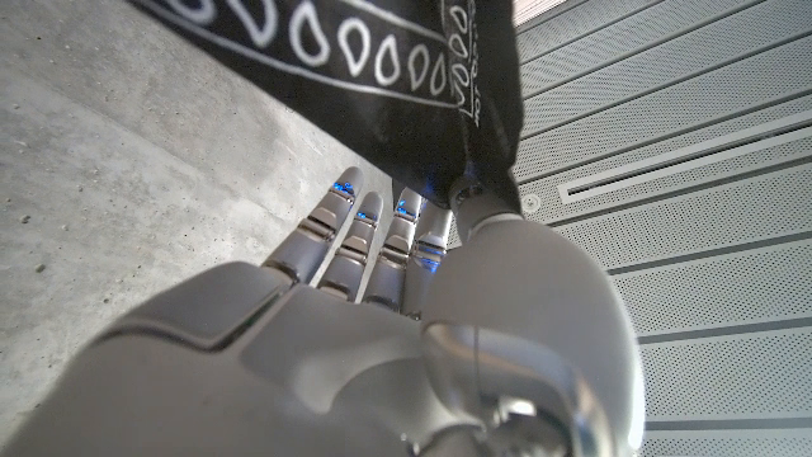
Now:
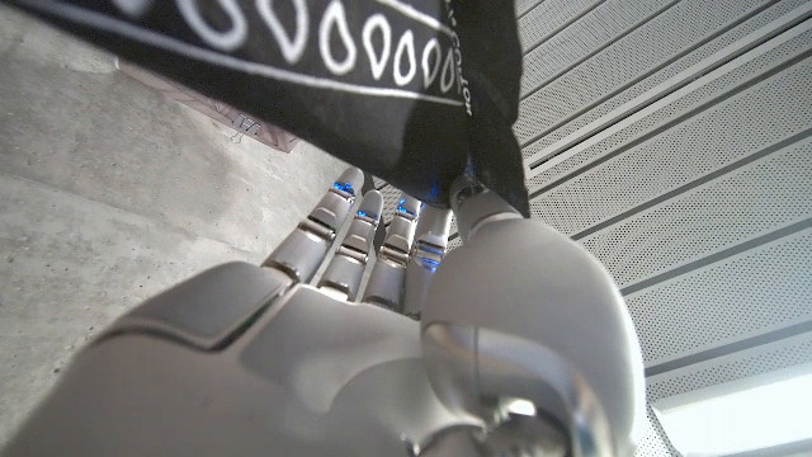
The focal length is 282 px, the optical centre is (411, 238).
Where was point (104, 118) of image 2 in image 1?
[175, 67]
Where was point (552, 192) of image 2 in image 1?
[590, 222]
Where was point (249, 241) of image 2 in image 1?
[284, 210]
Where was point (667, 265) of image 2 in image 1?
[694, 324]
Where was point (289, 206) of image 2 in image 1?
[325, 181]
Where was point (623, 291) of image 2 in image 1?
[642, 339]
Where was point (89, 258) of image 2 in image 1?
[146, 200]
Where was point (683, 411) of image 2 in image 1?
out of view
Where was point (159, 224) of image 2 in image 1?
[208, 178]
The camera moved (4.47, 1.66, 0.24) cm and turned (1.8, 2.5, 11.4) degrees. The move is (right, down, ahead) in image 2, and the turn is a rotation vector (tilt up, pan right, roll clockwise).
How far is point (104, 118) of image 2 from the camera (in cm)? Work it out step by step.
In image 1: (175, 67)
Lens distortion: small, but non-square pixels can throw off triangulation
Estimated depth ~ 52.5 cm
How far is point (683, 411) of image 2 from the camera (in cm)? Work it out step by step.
In image 1: out of view, so can't triangulate
Estimated depth ~ 70.8 cm
